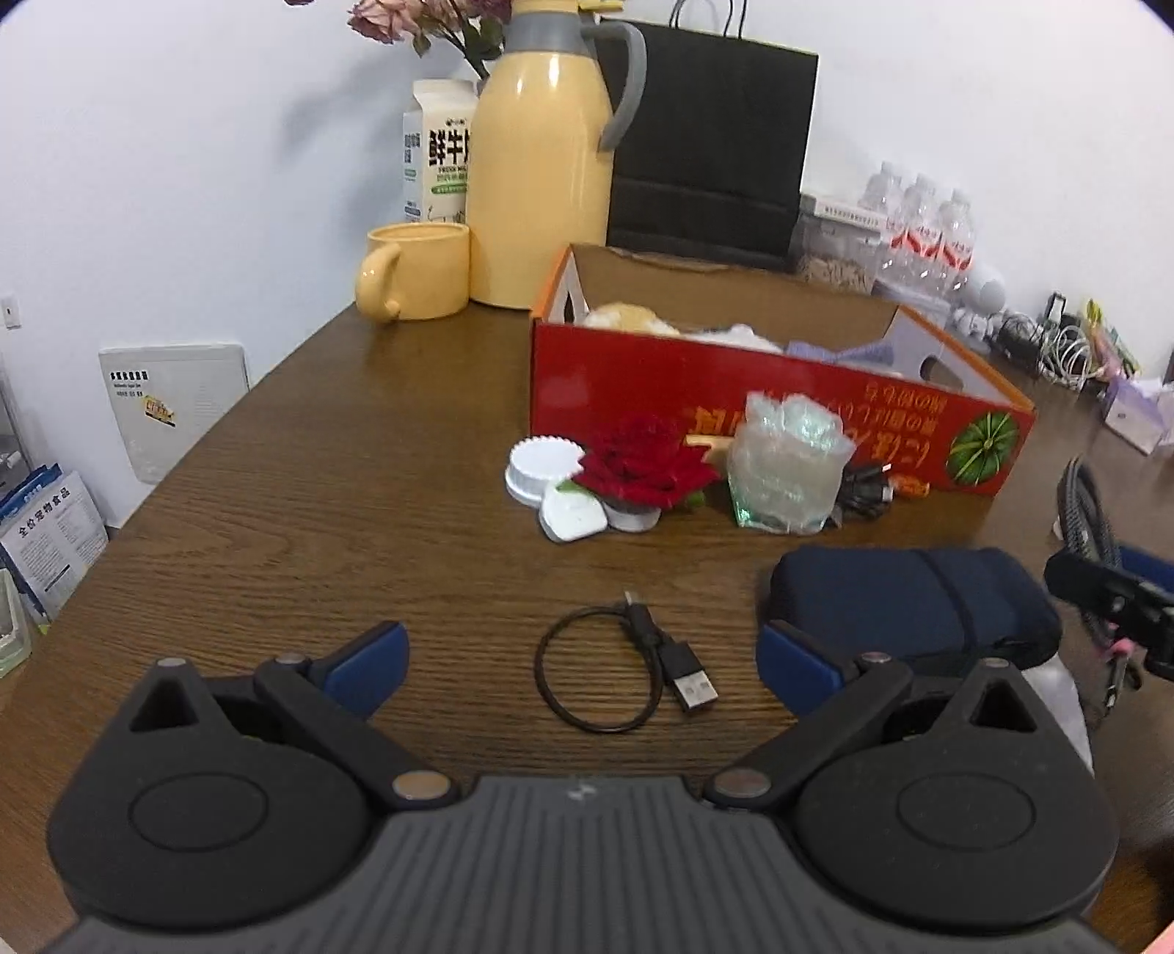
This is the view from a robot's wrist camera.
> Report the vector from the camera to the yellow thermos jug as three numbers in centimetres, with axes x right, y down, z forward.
(-3.4, -30.1, 39.8)
